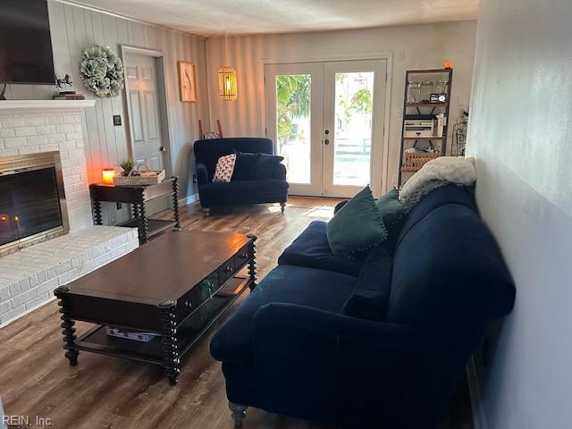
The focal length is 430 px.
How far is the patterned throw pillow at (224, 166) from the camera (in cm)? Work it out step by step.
Edges: (227, 154), (221, 182)
True size: about 36.2 cm
Size in pixels = sqrt((227 - 221)^2 + (182 - 154)^2) = 29 px
Distance from the camera = focal length * true size / size in pixels = 430 * 36.2 / 29 = 536.8 cm
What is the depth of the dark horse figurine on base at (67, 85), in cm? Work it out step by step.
Edges: (52, 97), (85, 97)
True size: about 29.2 cm
Size in pixels = 85 - 52 = 33 px
Distance from the camera = focal length * true size / size in pixels = 430 * 29.2 / 33 = 380.5 cm
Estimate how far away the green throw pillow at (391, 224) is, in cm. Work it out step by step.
Edges: (383, 194), (392, 255)
True size: about 36.5 cm
Size in pixels = sqrt((392 - 383)^2 + (255 - 194)^2) = 62 px
Distance from the camera = focal length * true size / size in pixels = 430 * 36.5 / 62 = 253.1 cm
